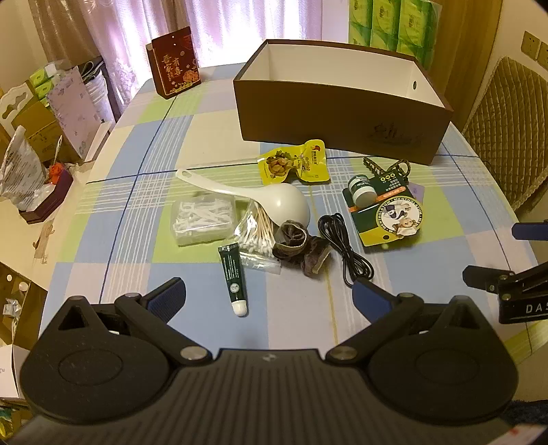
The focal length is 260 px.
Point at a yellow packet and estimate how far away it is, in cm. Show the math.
Pixel: (305, 160)
Opposite edges: (259, 169), (325, 159)
Apparent span = sqrt((325 - 259)^2 + (169 - 159)^2) = 67 px
True span ≈ 10.7 cm
Depth = focal length * true span / apparent span = 260 * 10.7 / 67 = 41.5 cm
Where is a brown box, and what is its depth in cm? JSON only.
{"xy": [368, 101], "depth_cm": 32.3}
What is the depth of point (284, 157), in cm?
39.8
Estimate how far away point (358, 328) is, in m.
0.247
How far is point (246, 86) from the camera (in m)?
0.347
